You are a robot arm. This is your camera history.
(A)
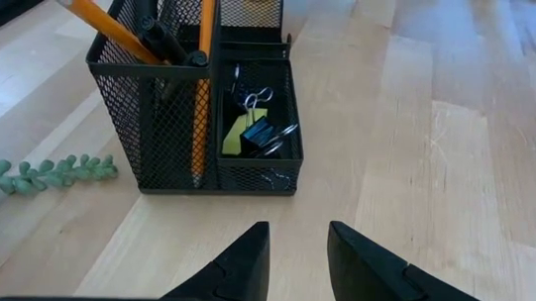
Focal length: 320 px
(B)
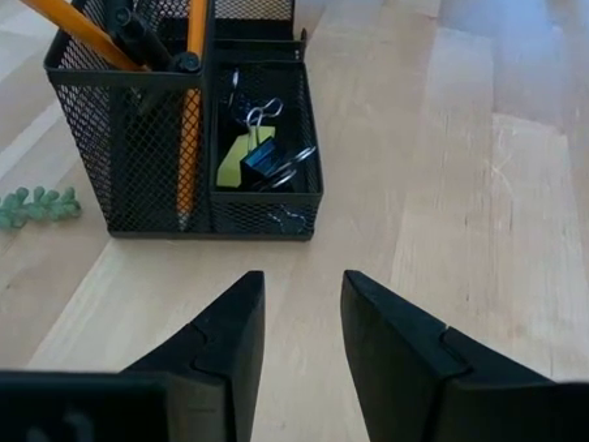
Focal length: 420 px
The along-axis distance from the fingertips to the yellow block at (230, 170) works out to 12.0 cm.
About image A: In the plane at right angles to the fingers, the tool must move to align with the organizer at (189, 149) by 5.2 cm to the left and 1.0 cm up.
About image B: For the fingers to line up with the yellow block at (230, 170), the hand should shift 2.3 cm to the left.
